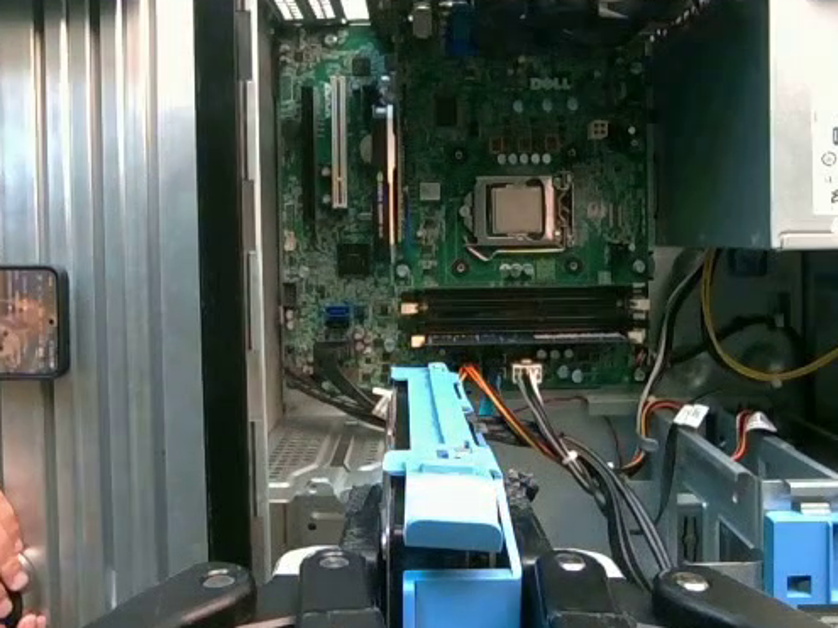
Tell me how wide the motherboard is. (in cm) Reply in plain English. Edge to edge, the motherboard spans 24.3 centimetres.
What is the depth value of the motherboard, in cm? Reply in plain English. Judging by eye, the motherboard is 44.2 centimetres from the camera.
